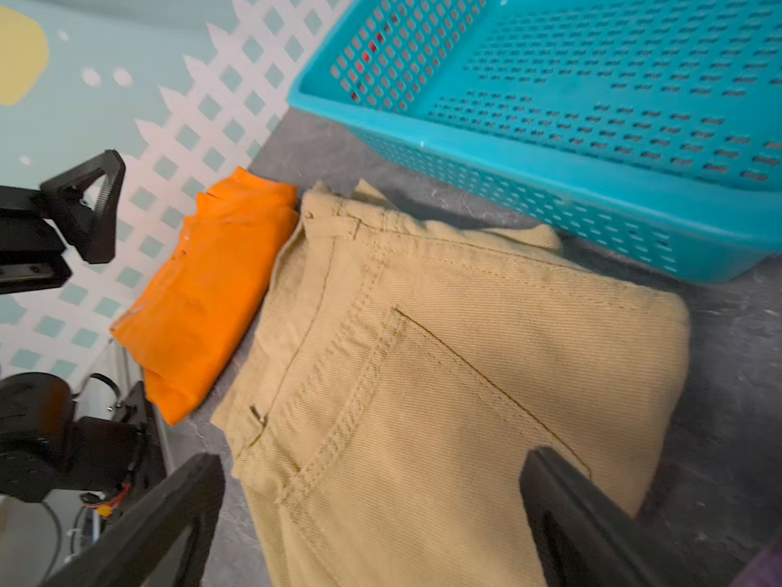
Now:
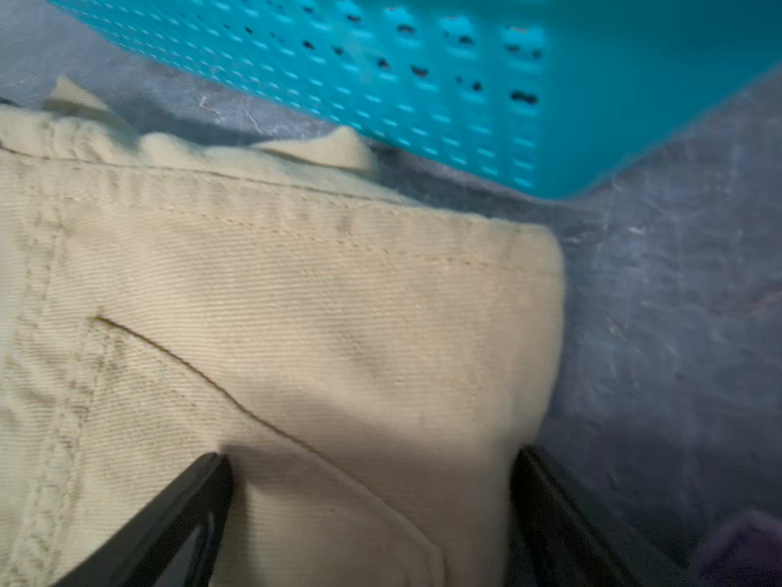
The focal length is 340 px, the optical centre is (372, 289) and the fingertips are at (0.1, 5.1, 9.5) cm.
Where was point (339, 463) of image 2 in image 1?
[526, 407]
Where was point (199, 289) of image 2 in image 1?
[457, 301]
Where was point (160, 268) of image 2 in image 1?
[436, 288]
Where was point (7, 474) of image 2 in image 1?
[342, 378]
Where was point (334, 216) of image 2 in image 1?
[540, 273]
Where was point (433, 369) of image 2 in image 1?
[593, 363]
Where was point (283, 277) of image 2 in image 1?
[507, 300]
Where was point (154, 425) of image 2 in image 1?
[416, 369]
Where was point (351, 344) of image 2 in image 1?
[544, 341]
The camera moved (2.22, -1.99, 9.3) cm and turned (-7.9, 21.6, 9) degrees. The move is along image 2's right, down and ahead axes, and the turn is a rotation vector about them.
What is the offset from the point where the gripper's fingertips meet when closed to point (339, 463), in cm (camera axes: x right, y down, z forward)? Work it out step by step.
Match in image 1: (526, 407)
Lens distortion: small
Corrected for the turn = (526, 407) rotated by (7.9, -21.6, -9) degrees = (397, 335)
Shift in y = 335 - 463 = -128 px
Pixels from centre = 335 - 289 = 46 px
Depth = (focal length * move down - pixels from centre * move ahead) / shift = (340 * (-1.99) - 46 * 9.3) / (-128) = (-676.6 - 427.8) / (-128) = -1104.4 / (-128) = 8.6 cm
Right of the camera ~ -0.8 cm
Down from the camera ~ 4.1 cm
From the fingertips = (right, down, depth) - fingertips = (-0.8, 4.1, 8.6) - (0.1, 5.1, 9.5) = (-0.9, -1.0, -0.9) cm
Would the fingertips close on that exact spot? maybe
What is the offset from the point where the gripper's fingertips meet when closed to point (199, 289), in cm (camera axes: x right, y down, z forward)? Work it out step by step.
Match in image 1: (457, 301)
Lens distortion: small
Corrected for the turn = (457, 301) rotated by (7.9, -21.6, -9) degrees = (324, 251)
Shift in x = 324 - 199 = 125 px
Pixels from centre = 324 - 372 = -48 px
Depth = (focal length * move right - pixels from centre * move ahead) / shift = (340 * 2.22 - (-48) * 9.3) / 125 = (754.8 - (-446.4)) / 125 = 1201.2 / 125 = 9.6 cm
Right of the camera = (x - centre x) * depth / focal length = (199 - 372) * 9.6 / 340 = -4.9 cm
Down from the camera = (y - centre y) * depth / focal length = (289 - 289) * 9.6 / 340 = 0.0 cm
From the fingertips = (right, down, depth) - fingertips = (-4.9, 0.0, 9.6) - (0.1, 5.1, 9.5) = (-5.0, -5.1, 0.1) cm
Would the fingertips close on that exact spot? no
